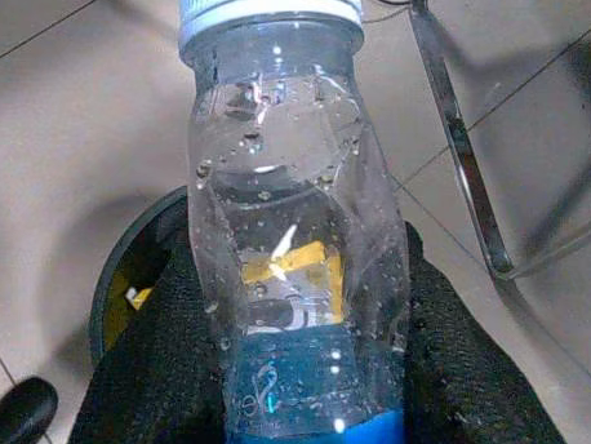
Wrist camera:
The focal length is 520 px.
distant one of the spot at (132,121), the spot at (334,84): the spot at (132,121)
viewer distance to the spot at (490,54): 841mm
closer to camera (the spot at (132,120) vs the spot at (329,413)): the spot at (329,413)
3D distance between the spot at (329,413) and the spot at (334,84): 42mm
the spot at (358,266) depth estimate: 69mm
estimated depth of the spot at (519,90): 826mm
